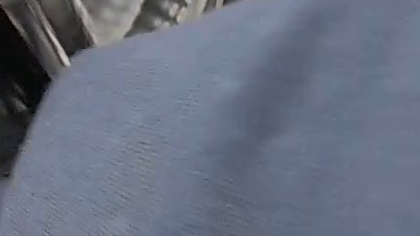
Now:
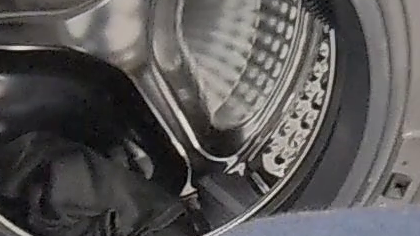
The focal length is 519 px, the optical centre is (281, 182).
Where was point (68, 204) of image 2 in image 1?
out of view
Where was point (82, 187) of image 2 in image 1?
out of view
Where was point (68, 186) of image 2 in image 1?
out of view
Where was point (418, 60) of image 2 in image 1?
out of view
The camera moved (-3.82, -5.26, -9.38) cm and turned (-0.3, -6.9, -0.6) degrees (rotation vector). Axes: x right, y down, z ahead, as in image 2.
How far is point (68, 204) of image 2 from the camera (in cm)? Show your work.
Same point in image 1: out of view, so can't triangulate
Estimated depth ≈ 42.7 cm
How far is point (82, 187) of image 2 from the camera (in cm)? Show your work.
Same point in image 1: out of view, so can't triangulate
Estimated depth ≈ 44.7 cm
